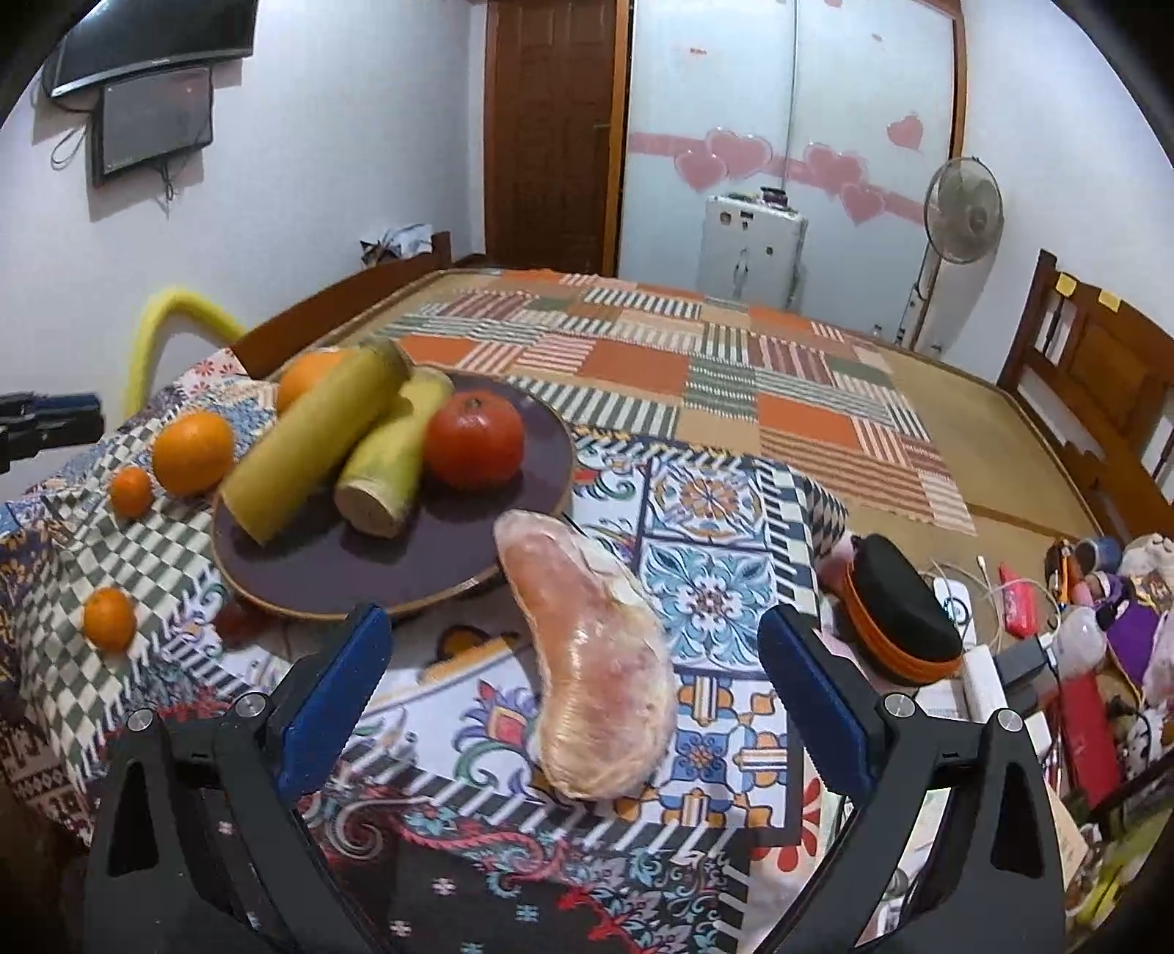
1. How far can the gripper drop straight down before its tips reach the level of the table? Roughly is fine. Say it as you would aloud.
four centimetres
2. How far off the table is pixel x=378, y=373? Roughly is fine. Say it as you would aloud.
seven centimetres
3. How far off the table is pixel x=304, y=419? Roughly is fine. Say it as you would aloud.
six centimetres
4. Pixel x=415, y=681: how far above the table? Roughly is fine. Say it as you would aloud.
zero centimetres
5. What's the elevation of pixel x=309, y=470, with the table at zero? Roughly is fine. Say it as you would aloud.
five centimetres
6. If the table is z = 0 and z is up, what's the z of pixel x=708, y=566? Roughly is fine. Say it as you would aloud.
zero centimetres
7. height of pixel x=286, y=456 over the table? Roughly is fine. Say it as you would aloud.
five centimetres
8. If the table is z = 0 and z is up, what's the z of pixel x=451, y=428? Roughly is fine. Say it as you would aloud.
five centimetres
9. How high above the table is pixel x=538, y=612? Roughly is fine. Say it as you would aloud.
three centimetres
